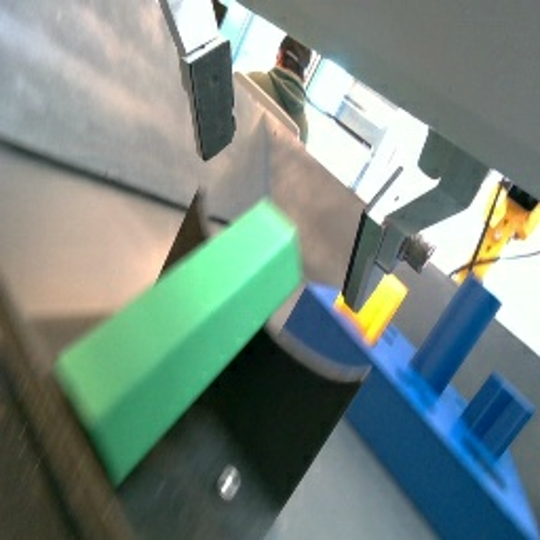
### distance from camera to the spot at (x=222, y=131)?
7.1 inches

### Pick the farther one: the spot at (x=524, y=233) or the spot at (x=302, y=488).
the spot at (x=524, y=233)

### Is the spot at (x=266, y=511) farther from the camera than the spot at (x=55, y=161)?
no

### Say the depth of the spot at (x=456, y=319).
13.7 inches

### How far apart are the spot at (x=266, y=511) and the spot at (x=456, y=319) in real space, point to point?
11.2 inches

